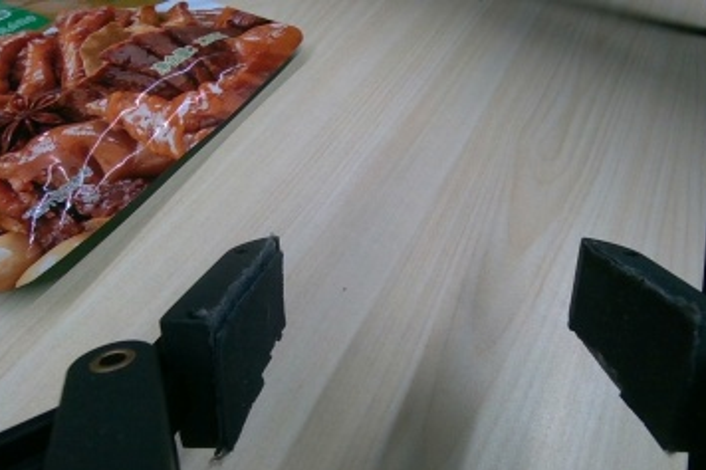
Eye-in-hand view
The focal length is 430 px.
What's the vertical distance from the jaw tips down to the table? The tool tip's height over the table is 1.4in.
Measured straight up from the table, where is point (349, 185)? Relative to the table, the height of point (349, 185) is 0.0in.
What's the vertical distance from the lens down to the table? The lens's height over the table is 5.3in.
